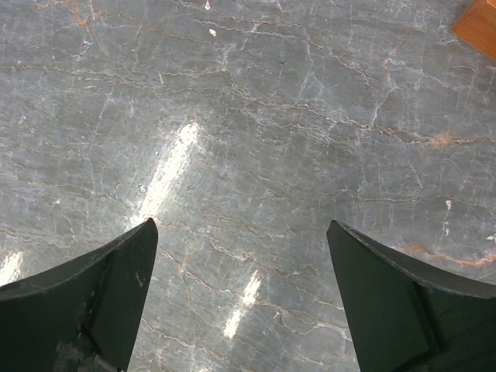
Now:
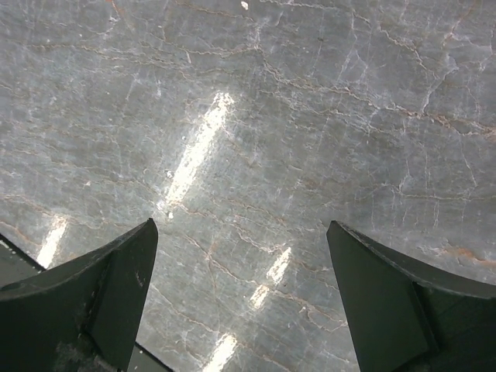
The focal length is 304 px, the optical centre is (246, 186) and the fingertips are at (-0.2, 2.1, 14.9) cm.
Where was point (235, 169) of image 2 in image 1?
[207, 181]
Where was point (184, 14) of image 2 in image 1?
[156, 39]
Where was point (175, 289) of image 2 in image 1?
[149, 305]
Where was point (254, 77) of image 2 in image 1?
[223, 95]
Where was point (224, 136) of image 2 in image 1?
[196, 151]
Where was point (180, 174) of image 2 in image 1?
[153, 188]
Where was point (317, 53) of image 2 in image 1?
[279, 74]
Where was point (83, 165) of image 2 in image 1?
[53, 183]
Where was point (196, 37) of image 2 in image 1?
[168, 60]
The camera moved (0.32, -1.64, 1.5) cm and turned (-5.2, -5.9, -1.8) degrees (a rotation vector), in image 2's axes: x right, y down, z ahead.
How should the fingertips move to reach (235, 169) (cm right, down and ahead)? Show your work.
In image 1: (207, 181)
Lens distortion: small
Without the rotation = (207, 181) rotated by (5.2, 5.9, 1.8) degrees = (239, 153)
Shift in y = 153 − 169 = -16 px
Pixels from centre = 153 − 186 = -33 px
Depth = (focal length × move down − pixels from centre × move ahead) / shift = (304 × (-1.64) − (-33) × 1.5) / (-16) = (-498.56 − (-49.5)) / (-16) = -449.06 / (-16) = 28.1 cm
Right of the camera = (x − centre x) × depth / focal length = (235 − 246) × 28.1 / 304 = -1.0 cm
Down from the camera = (y − centre y) × depth / focal length = (169 − 186) × 28.1 / 304 = -1.6 cm
From the fingertips = (right, down, depth) − fingertips = (-1.0, -1.6, 28.1) − (-0.2, 2.1, 14.9) = (-0.8, -3.7, 13.2) cm
Between the fingers? no
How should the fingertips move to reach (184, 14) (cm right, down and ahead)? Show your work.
In image 1: (156, 39)
Lens distortion: small
Without the rotation = (156, 39) rotated by (5.2, 5.9, 1.8) degrees = (191, 5)
Shift in y = 5 − 14 = -9 px, too small to triangulate
Depth by eye ≈ 27.1 cm
Right of the camera ≈ -5.6 cm
Down from the camera ≈ -15.5 cm
From the fingertips = (right, down, depth) − fingertips = (-5.6, -15.5, 27.1) − (-0.2, 2.1, 14.9) = (-5.4, -17.6, 12.2) cm
Between the fingers? no
